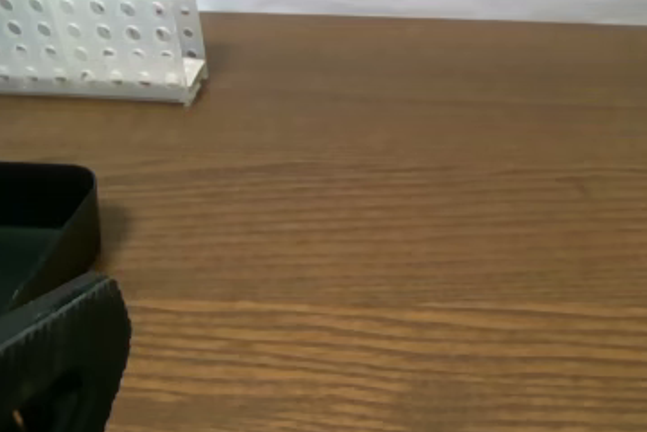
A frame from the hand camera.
How far are you from the white perforated plastic rack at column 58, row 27? Measure from the fingertips. Report lengths in cm. Answer: About 43.1cm from the white perforated plastic rack.
